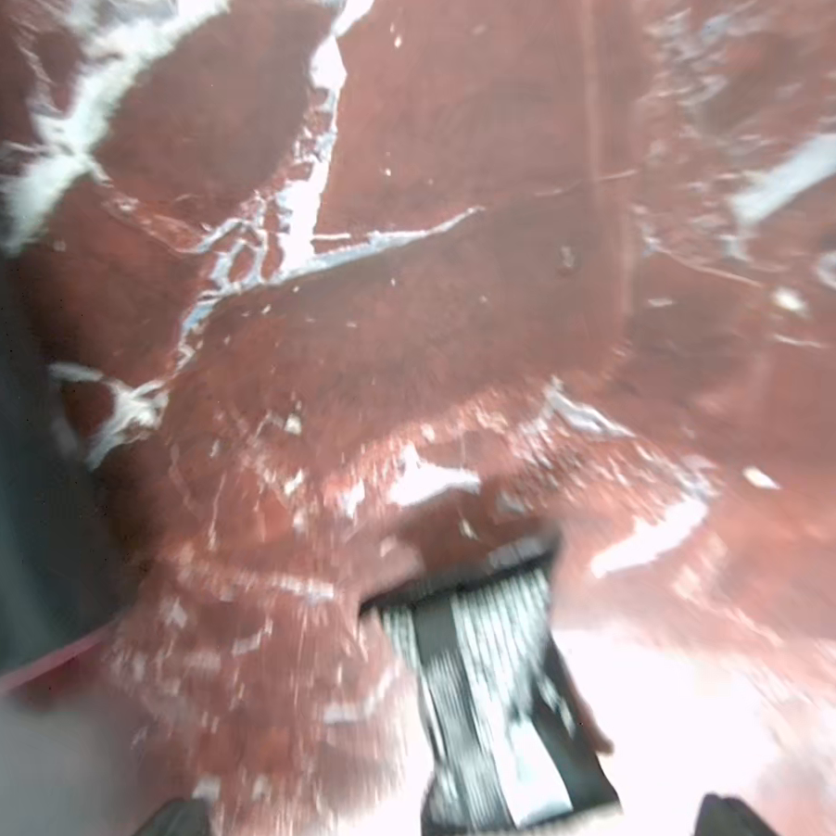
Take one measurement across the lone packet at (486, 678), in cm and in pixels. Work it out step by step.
True size: about 6.3 cm
Edges: (457, 567), (528, 832)
Size in the image = sqrt((528 - 457)^2 + (832 - 567)^2) = 274 px
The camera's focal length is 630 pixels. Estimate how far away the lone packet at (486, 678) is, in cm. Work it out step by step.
Depth = focal length * true size / size in the image = 630 * 6.3 / 274 = 14.5 cm
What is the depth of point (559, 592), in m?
0.169
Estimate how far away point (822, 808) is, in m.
0.162
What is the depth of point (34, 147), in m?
0.184
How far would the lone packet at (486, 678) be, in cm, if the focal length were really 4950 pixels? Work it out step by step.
Depth = focal length * true size / size in the image = 4950 * 6.3 / 274 = 113.8 cm
